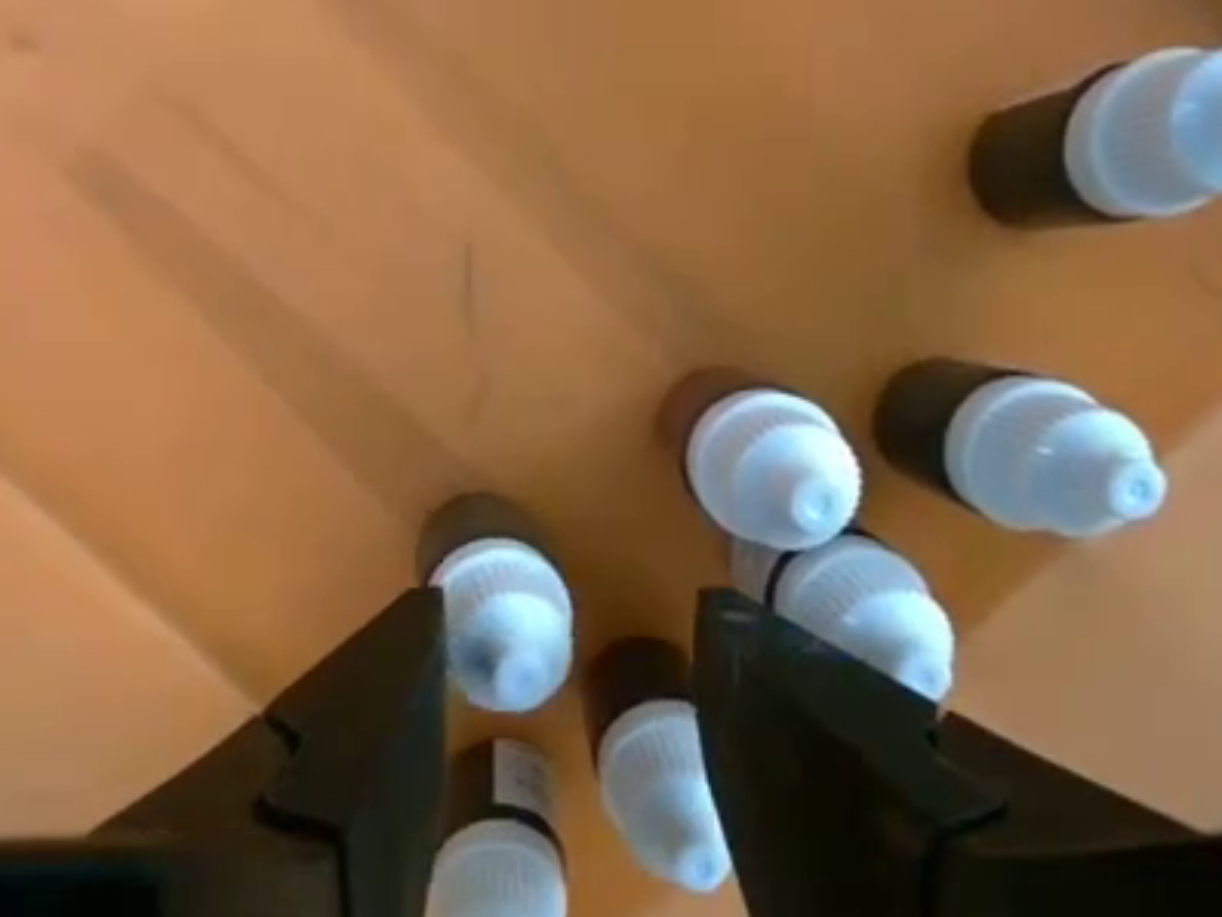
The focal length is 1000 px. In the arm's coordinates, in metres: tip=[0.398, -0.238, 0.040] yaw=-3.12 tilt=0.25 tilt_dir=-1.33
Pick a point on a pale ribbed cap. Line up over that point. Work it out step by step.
Pale ribbed cap: at (1054, 466)
Spot straight below the gripper: (580, 621)
Offset right in the image ≈ 0.052 m
Offset up in the image ≈ 0.017 m
Image right, in the arm's axes = (cos(yaw), sin(yaw)) = (cos(-3.12), sin(-3.12)) = (-1.000, -0.022)
Image up, in the arm's axes = (-sin(yaw), cos(yaw)) = (0.022, -1.000)
Move = offset right × image right + offset up × image up = 0.052 × (-1.000, -0.022) + 0.017 × (0.022, -1.000) = (-0.052, -0.018) m
Goal = tip + move = (0.398, -0.238) + (-0.052, -0.018) = (0.346, -0.256) m
Distance to move = √((-0.052)² + (-0.018)²) = 0.055 m
Lined up already (within 0.02 m)? 0.055 ≥ 0.02, so no
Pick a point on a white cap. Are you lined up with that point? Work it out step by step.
White cap: at (771, 463)
Spot straight below the gripper: (580, 621)
Offset right in the image ≈ 0.020 m
Offset up in the image ≈ 0.018 m
Image right, in the arm's axes = (cos(yaw), sin(yaw)) = (cos(-3.12), sin(-3.12)) = (-1.000, -0.022)
Image up, in the arm's axes = (-sin(yaw), cos(yaw)) = (0.022, -1.000)
Move = offset right × image right + offset up × image up = 0.020 × (-1.000, -0.022) + 0.018 × (0.022, -1.000) = (-0.020, -0.018) m
Goal = tip + move = (0.398, -0.238) + (-0.020, -0.018) = (0.378, -0.256) m
Distance to move = √((-0.020)² + (-0.018)²) = 0.027 m
Lined up (within 0.02 m)? 0.027 ≥ 0.02, so no
